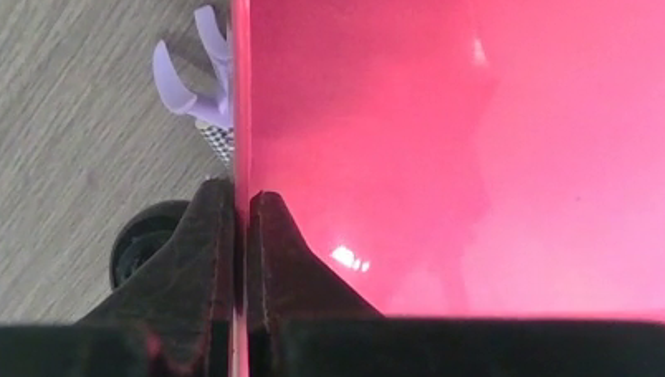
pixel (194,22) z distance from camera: 22.3 centimeters
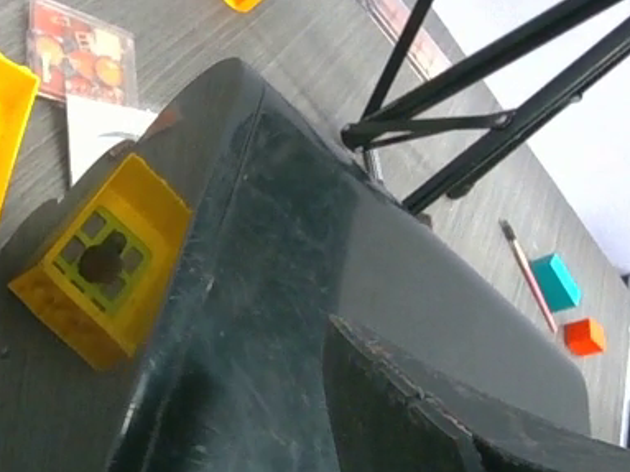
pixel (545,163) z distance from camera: 92.7 centimeters
